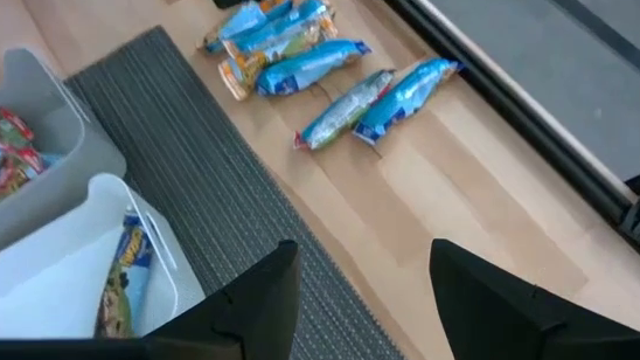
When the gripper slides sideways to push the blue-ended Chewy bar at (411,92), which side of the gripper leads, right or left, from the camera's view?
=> Right.
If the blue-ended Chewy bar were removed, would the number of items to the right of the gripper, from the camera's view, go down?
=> Yes.
